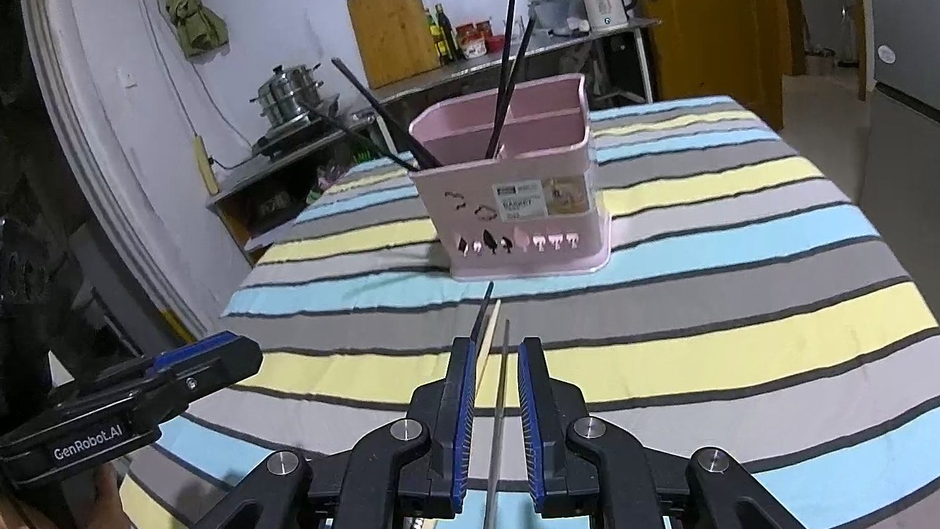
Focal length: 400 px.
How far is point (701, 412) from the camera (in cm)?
19.6
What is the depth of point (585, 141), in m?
0.27
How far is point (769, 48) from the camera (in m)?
1.49
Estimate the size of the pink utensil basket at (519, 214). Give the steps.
Actual span ≈ 17.1 cm
Edges: (489, 90), (525, 276)
Span in the image = √((525 - 489)² + (276 - 90)²) = 189 px
